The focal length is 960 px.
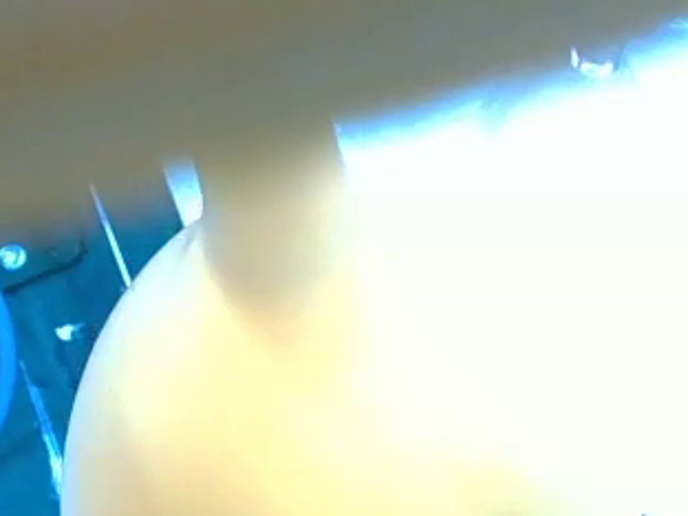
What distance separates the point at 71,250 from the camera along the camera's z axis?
0.50m

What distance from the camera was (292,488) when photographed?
3.45 inches

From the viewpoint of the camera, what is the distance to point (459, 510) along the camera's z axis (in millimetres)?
89

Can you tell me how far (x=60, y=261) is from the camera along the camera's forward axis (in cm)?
49.8
